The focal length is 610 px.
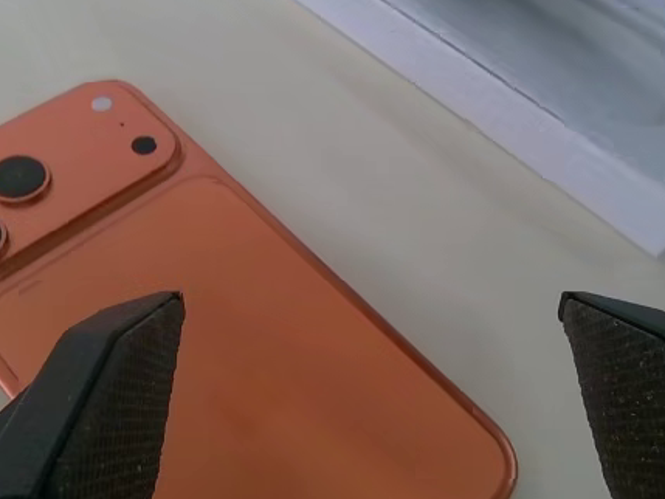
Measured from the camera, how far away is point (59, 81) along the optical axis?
19.7 centimetres

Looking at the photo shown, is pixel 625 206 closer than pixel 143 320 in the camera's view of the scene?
No

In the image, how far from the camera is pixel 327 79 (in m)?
0.22

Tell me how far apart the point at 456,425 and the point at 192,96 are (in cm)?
13.2

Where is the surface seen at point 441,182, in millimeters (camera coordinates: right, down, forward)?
(35, -22, 198)

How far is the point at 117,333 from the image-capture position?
78 millimetres

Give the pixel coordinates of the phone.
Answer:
(191, 395)

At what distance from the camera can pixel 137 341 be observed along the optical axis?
0.265ft

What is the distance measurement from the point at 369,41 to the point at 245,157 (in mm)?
71

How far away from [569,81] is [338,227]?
0.339ft

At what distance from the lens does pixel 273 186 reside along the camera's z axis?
186 millimetres

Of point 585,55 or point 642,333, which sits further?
point 585,55

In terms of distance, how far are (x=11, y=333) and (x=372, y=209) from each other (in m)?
0.10

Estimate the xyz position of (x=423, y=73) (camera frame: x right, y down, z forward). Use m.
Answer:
(0.032, -0.062, 0.217)

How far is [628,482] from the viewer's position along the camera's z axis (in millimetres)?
82

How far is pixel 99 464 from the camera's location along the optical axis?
0.07 metres

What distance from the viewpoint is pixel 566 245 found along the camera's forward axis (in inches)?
7.55
